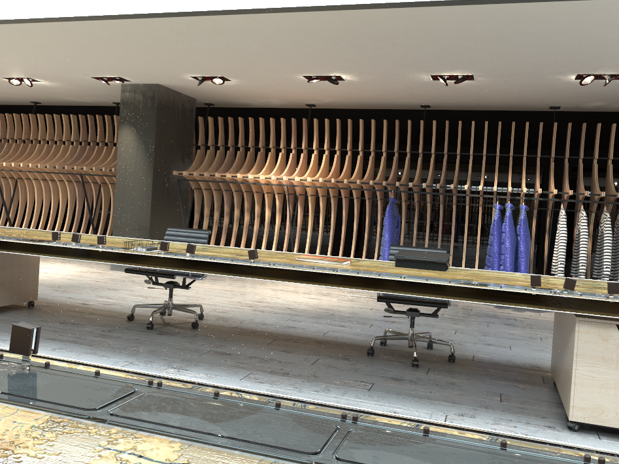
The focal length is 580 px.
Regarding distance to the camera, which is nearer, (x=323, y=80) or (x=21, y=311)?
(x=21, y=311)

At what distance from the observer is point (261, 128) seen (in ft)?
30.4

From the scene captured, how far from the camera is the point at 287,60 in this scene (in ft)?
21.4

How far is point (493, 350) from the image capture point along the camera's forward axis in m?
5.01

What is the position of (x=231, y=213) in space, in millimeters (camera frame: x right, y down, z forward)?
(-2298, -549, 17009)

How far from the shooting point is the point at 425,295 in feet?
11.1

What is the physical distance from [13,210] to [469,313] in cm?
857

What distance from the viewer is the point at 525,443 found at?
1.03 m

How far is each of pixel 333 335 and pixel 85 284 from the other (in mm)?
3583

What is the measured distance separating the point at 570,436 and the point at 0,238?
13.3 feet

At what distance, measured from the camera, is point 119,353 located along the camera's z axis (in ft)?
13.7

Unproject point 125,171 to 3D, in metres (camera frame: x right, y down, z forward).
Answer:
(-2.73, -0.90, 8.58)

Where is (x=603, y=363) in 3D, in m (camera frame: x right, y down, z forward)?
(1.58, 0.70, 3.12)

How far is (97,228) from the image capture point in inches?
726

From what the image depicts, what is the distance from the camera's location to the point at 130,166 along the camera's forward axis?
8.55 meters

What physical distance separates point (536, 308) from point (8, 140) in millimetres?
23160

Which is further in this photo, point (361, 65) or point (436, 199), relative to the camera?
point (436, 199)

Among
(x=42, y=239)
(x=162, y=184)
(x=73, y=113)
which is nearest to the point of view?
(x=42, y=239)

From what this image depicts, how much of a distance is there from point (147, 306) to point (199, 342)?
0.92 meters

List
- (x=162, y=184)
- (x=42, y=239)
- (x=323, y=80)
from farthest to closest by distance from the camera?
1. (x=162, y=184)
2. (x=323, y=80)
3. (x=42, y=239)

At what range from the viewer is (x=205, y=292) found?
282 inches

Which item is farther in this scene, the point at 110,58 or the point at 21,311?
the point at 110,58

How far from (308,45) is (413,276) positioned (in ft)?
10.6
